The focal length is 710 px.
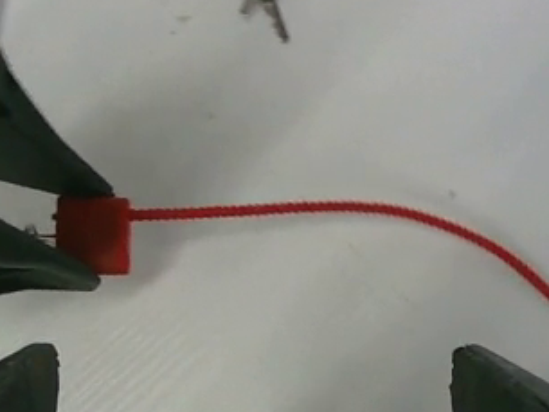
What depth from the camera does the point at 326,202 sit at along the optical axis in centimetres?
35.1

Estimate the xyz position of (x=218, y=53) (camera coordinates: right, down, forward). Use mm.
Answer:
(-30, -81, 386)

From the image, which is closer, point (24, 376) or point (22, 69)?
point (24, 376)

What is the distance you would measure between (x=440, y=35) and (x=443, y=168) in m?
0.08

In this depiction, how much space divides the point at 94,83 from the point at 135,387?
0.16 meters

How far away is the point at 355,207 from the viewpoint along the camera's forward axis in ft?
1.15

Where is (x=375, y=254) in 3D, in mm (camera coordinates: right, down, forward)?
(49, 24, 343)

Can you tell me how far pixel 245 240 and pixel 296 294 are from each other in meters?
0.04

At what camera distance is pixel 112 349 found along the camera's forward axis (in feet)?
1.08

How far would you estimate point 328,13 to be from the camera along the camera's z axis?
15.45 inches

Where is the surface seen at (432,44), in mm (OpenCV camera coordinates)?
(83, -85, 384)

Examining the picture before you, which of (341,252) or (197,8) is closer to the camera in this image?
(341,252)

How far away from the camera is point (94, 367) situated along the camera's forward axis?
0.33 meters

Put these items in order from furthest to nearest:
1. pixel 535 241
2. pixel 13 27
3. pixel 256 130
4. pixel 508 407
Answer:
pixel 13 27 > pixel 256 130 > pixel 535 241 > pixel 508 407

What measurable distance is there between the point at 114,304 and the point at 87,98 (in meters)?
0.12

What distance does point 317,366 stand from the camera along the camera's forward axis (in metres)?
0.33

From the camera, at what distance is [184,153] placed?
366mm

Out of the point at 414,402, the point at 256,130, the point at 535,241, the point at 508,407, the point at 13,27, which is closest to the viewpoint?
the point at 508,407

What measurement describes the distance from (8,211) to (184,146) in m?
0.10

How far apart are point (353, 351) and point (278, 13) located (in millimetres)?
187

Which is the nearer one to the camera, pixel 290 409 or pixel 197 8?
pixel 290 409

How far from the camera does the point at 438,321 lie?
33.1 centimetres

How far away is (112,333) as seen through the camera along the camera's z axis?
33.3cm
